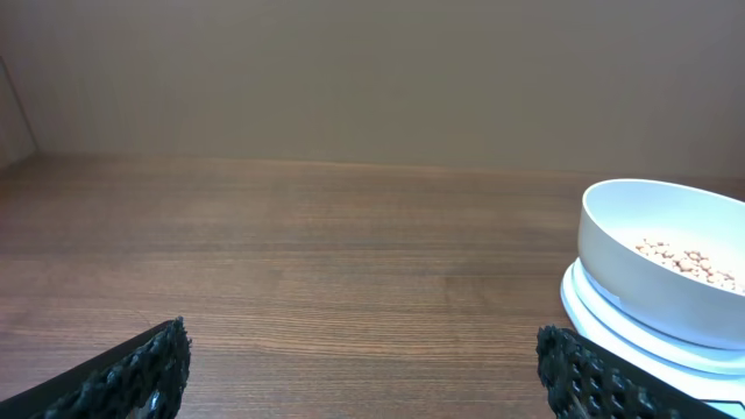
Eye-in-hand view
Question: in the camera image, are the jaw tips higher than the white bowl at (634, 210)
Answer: no

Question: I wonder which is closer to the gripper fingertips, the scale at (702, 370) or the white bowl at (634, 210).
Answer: the scale

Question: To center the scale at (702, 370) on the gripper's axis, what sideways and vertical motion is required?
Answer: right 235 mm and down 148 mm

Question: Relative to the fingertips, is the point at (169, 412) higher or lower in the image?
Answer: lower

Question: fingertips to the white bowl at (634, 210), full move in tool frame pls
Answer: right 252 mm, down 87 mm and forward 255 mm

